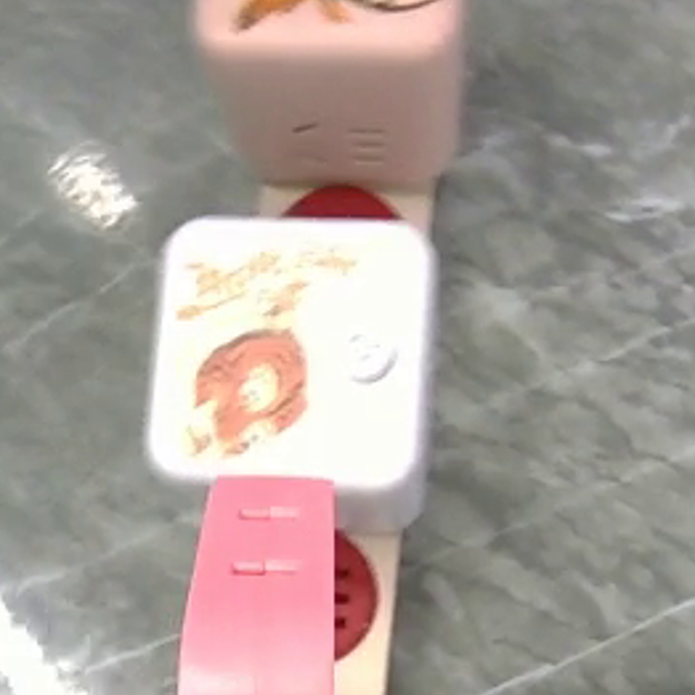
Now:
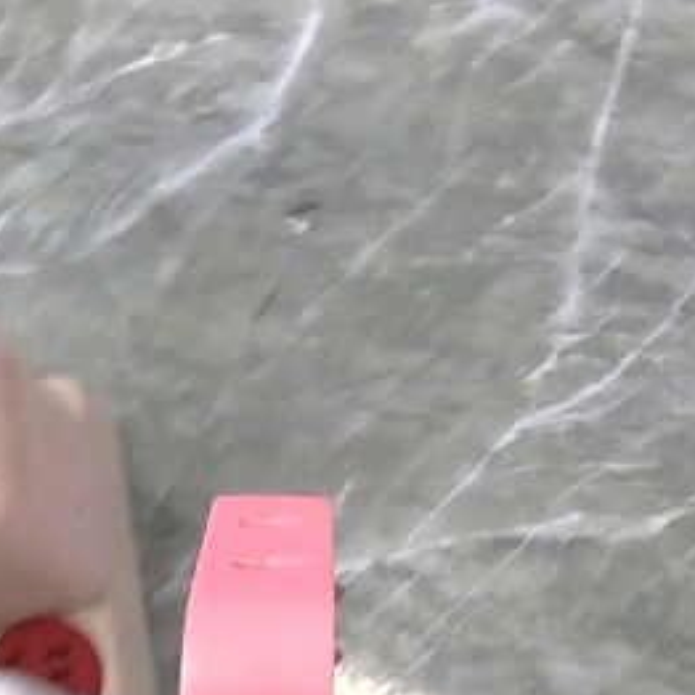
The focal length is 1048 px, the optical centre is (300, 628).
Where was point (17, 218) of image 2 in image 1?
out of view
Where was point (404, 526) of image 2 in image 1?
out of view
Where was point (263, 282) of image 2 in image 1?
out of view
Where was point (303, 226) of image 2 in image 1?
out of view
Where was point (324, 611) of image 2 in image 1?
moved
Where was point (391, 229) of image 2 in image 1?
out of view
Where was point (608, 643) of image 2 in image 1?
out of view
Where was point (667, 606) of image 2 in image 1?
out of view
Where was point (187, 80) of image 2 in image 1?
out of view
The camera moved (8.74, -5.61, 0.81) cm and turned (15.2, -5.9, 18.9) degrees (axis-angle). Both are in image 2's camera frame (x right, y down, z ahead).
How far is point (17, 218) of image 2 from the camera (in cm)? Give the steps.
Match in image 1: out of view, so can't triangulate
Depth ≈ 36.7 cm
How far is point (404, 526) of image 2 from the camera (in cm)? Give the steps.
Match in image 1: out of view, so can't triangulate
Depth ≈ 30.4 cm
